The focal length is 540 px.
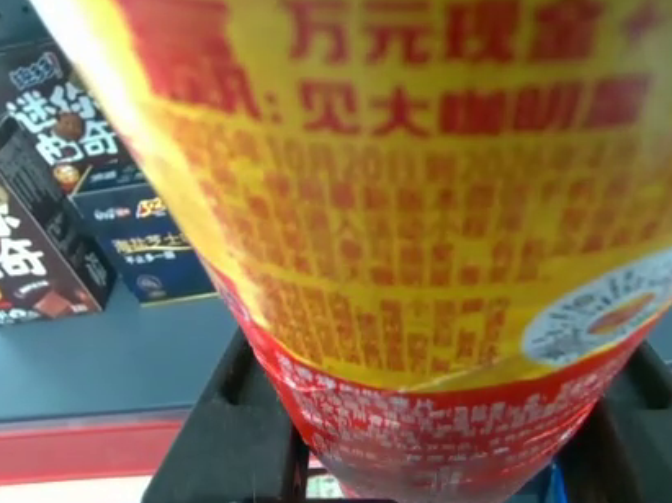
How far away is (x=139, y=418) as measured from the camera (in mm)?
343

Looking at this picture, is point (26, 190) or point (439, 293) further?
point (26, 190)

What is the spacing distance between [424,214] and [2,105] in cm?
52.0

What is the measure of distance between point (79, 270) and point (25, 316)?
2.53 inches

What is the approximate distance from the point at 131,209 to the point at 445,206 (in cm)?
35.1

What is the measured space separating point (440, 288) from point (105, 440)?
1.174ft

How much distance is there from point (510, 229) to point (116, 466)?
377 mm

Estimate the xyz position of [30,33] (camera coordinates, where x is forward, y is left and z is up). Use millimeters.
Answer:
(485, 259, 185)

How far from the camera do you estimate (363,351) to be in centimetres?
5.3

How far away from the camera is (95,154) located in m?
0.497

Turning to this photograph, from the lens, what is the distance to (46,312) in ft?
1.379

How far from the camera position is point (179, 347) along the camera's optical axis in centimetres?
38.4

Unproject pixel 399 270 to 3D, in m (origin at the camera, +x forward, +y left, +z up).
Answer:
(0.043, -0.005, -0.002)

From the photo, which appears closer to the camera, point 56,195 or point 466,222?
point 466,222

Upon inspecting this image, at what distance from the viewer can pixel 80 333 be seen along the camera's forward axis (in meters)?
0.411

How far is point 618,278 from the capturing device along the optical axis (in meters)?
0.044

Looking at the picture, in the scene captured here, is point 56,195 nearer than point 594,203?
No

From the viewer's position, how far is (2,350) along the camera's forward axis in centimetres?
41.0

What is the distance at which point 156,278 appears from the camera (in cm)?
40.0

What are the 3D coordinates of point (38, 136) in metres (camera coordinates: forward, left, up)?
(0.482, 0.252, 0.098)

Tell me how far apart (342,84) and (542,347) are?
0.033m
